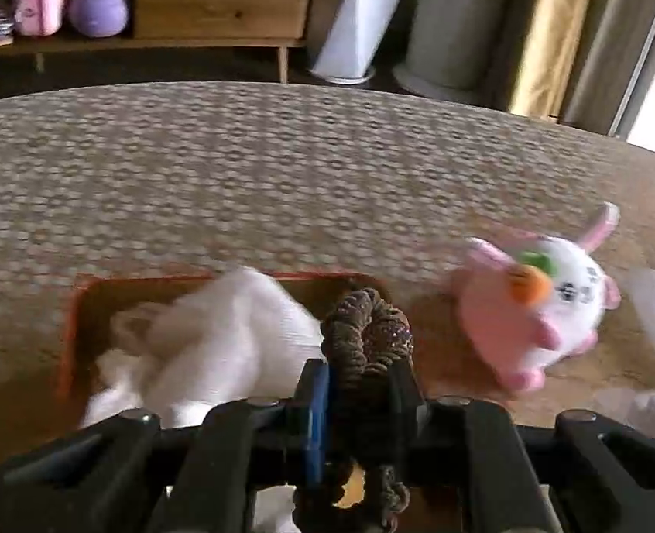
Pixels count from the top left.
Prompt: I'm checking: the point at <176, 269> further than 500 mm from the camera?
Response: no

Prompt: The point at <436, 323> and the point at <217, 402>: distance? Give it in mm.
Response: 205

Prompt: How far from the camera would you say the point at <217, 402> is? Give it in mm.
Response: 263

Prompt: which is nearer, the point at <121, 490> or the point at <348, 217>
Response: point at <121, 490>

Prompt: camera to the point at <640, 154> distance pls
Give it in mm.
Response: 716

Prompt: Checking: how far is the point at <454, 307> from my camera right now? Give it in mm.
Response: 434

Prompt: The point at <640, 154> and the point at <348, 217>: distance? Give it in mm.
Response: 484

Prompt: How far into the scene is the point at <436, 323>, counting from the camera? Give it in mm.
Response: 419

